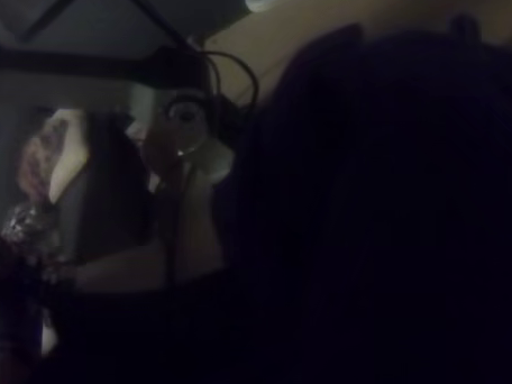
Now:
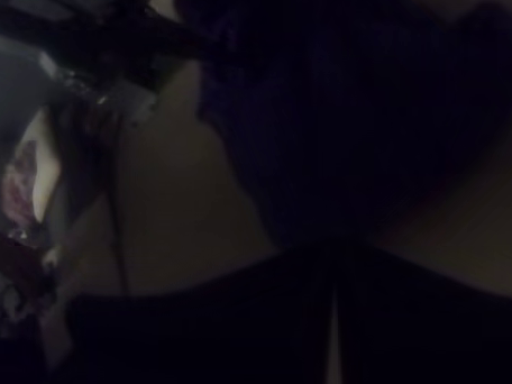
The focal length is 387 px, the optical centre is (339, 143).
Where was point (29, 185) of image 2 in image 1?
[51, 164]
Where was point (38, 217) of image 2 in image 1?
[52, 198]
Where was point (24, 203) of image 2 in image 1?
[40, 180]
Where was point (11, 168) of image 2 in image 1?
[37, 141]
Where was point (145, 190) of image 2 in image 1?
[216, 264]
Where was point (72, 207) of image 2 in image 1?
[90, 200]
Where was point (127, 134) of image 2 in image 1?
[200, 190]
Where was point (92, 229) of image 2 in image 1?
[136, 274]
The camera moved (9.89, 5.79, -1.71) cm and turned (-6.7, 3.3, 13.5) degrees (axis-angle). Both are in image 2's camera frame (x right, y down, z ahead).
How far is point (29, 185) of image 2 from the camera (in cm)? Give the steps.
Same point in image 1: (51, 164)
Lens distortion: too large to triangulate
Depth by eye ≈ 149.2 cm
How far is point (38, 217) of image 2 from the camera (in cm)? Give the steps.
Same point in image 1: (52, 198)
Lens distortion: too large to triangulate
Depth by eye ≈ 153.4 cm
